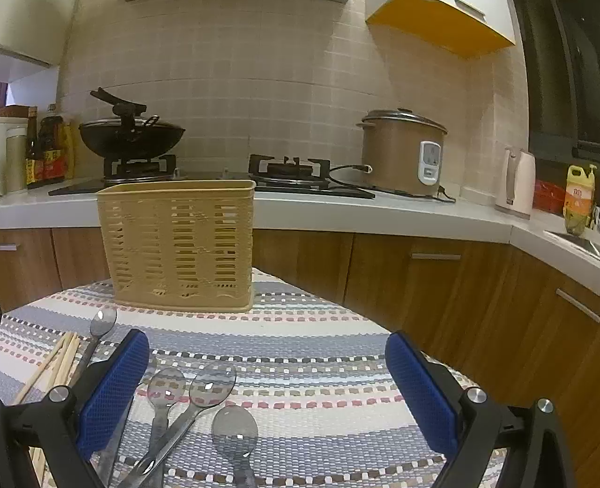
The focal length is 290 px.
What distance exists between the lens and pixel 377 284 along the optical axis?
0.584m

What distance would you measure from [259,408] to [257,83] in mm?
1024

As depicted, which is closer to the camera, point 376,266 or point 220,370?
point 220,370

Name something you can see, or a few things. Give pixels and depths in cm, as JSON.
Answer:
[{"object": "chopsticks", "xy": [61, 365], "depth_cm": 19.0}, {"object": "kitchen counter", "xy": [364, 212], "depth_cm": 50.4}, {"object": "striped woven mat", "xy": [317, 372], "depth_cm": 24.6}, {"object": "wok", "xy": [129, 136], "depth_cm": 55.4}]

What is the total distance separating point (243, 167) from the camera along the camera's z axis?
3.318ft

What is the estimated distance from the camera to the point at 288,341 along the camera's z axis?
0.941ft

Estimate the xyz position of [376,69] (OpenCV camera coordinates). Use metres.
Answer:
(0.325, -0.697, 0.980)

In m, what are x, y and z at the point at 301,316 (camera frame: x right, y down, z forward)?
(0.003, 0.084, 0.332)

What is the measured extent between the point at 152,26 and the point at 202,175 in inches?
26.66

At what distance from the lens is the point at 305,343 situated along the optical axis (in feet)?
0.937

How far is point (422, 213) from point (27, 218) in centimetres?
78.6

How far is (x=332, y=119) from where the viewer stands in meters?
1.016

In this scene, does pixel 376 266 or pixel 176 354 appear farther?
pixel 376 266

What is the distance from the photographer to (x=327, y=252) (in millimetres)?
537

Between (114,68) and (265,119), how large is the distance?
0.644 m

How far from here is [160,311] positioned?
0.313m

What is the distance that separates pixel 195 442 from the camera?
0.525 ft

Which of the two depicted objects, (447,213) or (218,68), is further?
(218,68)
